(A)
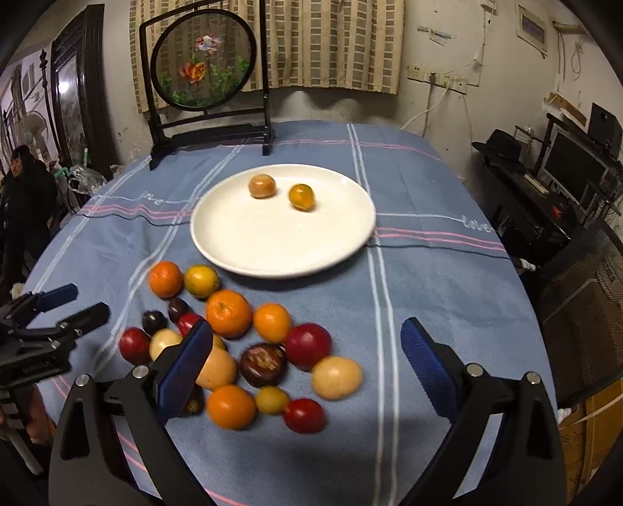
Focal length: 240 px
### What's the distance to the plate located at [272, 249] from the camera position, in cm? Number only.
30.5

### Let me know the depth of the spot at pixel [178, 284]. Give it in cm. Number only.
24.9

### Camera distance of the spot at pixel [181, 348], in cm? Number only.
7.9

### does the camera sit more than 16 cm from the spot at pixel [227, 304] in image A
Yes

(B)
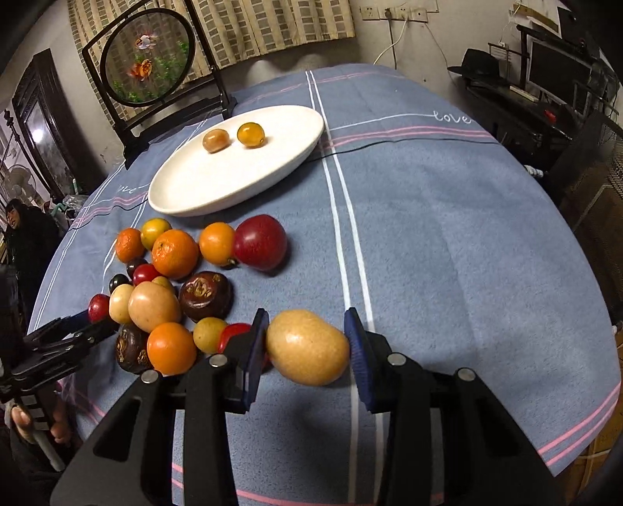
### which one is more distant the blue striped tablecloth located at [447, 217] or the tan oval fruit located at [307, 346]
blue striped tablecloth

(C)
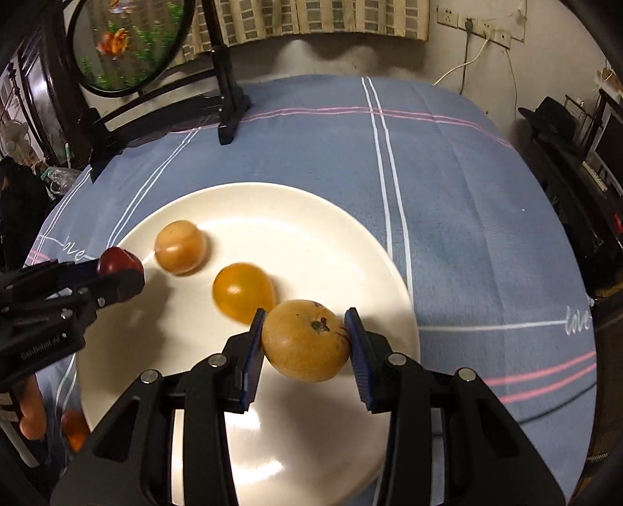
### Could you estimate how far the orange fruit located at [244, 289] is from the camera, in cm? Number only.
13.2

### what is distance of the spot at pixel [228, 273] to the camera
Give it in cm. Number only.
13.7

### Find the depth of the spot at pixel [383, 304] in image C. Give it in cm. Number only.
13.1

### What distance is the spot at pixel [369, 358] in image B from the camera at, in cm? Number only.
7.8

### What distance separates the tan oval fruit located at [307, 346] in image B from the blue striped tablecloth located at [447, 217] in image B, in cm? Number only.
14.9

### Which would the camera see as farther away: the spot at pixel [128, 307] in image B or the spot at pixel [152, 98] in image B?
spot at pixel [152, 98] in image B

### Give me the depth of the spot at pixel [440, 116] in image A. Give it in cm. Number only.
96.2

